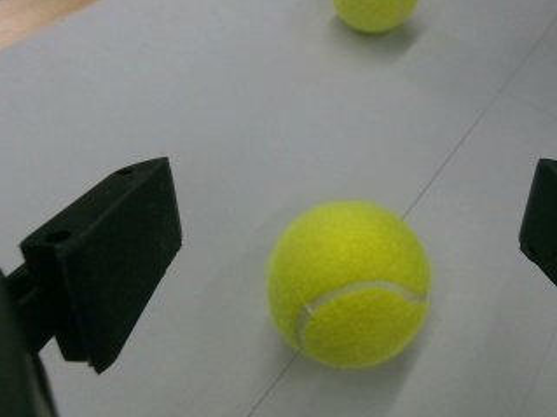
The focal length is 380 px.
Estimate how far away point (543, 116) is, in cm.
25.8
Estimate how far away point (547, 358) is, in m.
0.176
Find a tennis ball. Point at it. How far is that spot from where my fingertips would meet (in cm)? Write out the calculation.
Where the fingertips would meet: at (342, 191), depth ~ 10.8 cm
Tennis ball: at (348, 267), depth ~ 12.8 cm
Forward = object depth - fingertip depth = 12.8 - 10.8 = 2.0 cm
Right of the fingertips ~ 0.3 cm
Down from the fingertips ~ 2.5 cm
Total distance = sqrt(forward**2 + right**2 + down**2) = sqrt(2.0**2 + 0.3**2 + 2.5**2) = 3.2 cm
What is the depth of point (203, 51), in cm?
27.6
